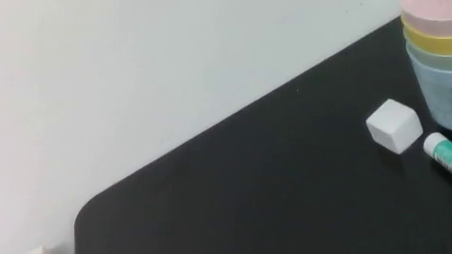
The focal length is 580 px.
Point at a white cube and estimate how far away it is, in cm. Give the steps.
Position in the image: (393, 125)
Opposite edges: (377, 109), (411, 143)
Apparent size = sqrt((411 - 377)**2 + (143 - 109)**2) = 48 px
Actual size ~ 4.2 cm
Distance = focal length * actual size / apparent size = 580 * 4.2 / 48 = 50.8 cm
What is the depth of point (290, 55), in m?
0.696
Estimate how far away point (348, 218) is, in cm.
48.7
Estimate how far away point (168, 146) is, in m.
0.681
